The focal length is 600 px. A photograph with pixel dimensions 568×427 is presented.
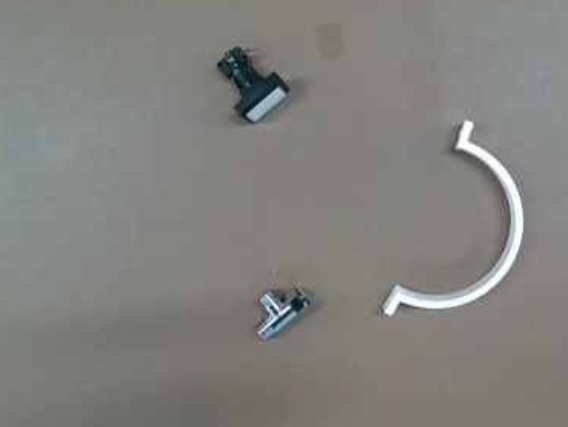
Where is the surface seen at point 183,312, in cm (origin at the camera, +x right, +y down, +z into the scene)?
(-9.9, 10.0, 61.0)

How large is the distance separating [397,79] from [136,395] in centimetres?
41.1

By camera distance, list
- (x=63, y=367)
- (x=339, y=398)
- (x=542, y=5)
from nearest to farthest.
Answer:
(x=542, y=5), (x=339, y=398), (x=63, y=367)

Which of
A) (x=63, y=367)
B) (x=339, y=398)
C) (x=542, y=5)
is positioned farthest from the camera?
(x=63, y=367)

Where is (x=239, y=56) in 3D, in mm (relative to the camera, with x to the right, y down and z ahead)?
(-39, -142, 568)

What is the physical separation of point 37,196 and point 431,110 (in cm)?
39.6

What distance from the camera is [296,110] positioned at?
1.901 ft

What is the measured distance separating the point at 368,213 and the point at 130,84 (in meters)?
0.260

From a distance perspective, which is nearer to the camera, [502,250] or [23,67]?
[502,250]

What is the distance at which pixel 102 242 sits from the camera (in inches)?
24.38

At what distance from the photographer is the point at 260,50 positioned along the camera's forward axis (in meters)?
0.581

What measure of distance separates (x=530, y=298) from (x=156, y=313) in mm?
373

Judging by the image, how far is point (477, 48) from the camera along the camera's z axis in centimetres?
54.8

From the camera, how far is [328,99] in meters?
0.574

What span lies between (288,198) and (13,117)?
0.924 feet

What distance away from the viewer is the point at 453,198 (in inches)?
22.03

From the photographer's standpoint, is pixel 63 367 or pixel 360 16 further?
pixel 63 367

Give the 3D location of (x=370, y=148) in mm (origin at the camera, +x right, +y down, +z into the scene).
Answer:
(83, -61, 570)

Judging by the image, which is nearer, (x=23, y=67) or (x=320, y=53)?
(x=320, y=53)

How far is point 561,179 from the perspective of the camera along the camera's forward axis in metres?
0.542

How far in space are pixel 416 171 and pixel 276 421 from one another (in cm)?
28.9

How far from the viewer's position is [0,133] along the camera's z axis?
0.630 meters

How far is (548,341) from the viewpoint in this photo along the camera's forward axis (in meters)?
0.551
